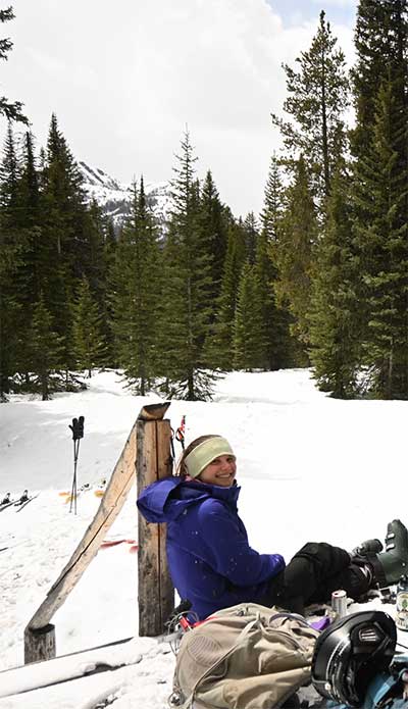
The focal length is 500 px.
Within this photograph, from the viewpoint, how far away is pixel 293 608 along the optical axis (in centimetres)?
339

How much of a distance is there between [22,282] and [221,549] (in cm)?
2648

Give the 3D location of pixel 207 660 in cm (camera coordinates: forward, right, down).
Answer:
(244, 2, 149)

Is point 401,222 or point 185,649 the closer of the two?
point 185,649

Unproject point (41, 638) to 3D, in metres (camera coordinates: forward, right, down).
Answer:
(4.02, -1.30, 2.27)

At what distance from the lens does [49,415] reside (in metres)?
14.3

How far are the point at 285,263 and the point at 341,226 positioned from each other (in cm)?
357

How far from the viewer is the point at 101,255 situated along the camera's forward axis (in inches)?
1577

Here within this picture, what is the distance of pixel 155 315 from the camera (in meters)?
24.5

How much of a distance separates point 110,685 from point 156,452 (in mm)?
1470

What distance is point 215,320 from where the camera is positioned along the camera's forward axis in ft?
127

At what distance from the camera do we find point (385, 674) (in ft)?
7.64

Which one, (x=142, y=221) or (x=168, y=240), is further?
(x=142, y=221)

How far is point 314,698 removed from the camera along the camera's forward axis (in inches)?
99.7

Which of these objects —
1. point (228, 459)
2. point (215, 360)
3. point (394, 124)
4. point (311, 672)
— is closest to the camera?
point (311, 672)

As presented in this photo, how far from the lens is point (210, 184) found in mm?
41719

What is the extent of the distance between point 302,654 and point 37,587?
4.73 metres

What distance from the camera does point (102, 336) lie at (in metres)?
32.0

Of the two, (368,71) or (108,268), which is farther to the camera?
(108,268)

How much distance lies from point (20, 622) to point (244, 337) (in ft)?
93.3

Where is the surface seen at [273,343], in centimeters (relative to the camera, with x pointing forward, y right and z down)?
(3622, 504, -81)

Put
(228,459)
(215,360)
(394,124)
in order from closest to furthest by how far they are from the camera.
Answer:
(228,459), (394,124), (215,360)

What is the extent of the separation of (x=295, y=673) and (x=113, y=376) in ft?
93.6
